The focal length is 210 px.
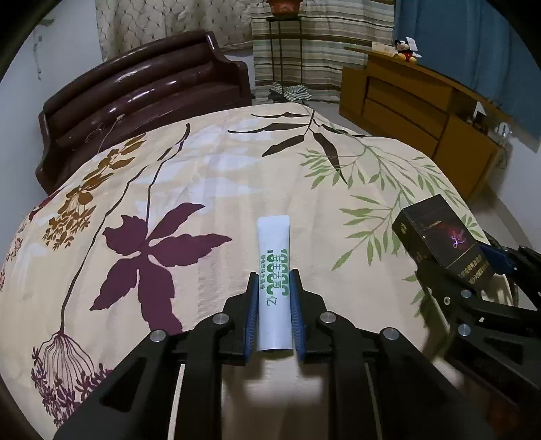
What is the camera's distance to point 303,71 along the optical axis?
1578mm

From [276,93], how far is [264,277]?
194.9 cm

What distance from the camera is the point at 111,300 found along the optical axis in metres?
0.115

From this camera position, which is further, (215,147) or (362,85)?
(362,85)

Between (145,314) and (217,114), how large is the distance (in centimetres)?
36.2

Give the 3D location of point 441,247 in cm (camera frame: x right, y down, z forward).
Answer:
(11.4, 1.4, 10.7)

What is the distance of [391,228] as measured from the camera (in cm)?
14.7

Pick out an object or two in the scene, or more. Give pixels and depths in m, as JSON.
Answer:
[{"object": "white tube", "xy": [272, 270], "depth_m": 0.119}, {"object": "floral bedspread", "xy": [203, 170], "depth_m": 0.199}, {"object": "headboard", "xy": [136, 101], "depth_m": 1.238}]

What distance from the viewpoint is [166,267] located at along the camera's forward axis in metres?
0.132

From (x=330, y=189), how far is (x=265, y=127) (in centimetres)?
16.9

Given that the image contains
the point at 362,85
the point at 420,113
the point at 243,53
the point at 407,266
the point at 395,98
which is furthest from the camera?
the point at 243,53

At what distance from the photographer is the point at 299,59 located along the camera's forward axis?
4.788 feet

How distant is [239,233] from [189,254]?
0.040 meters

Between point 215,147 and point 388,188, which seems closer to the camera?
point 388,188

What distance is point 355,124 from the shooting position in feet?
4.965

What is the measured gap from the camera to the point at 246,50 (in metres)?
1.583

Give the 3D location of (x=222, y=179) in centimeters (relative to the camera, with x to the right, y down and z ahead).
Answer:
(-4.7, -4.4, 18.7)

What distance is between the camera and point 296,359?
0.315 feet
